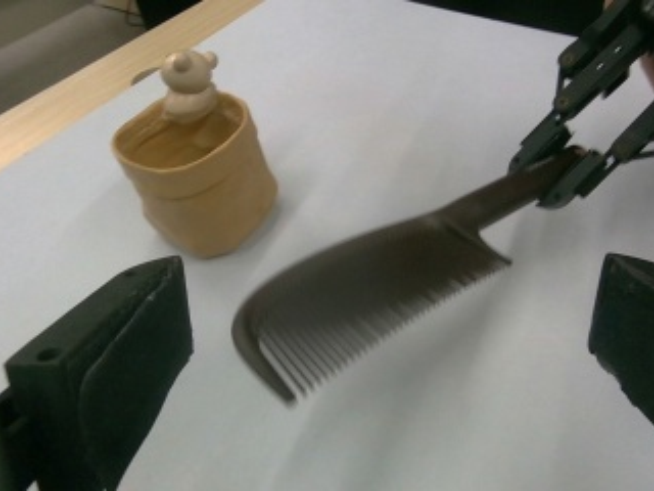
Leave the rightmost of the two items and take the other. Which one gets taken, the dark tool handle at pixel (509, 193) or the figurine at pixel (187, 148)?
the figurine
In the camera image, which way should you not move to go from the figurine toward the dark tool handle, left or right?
left
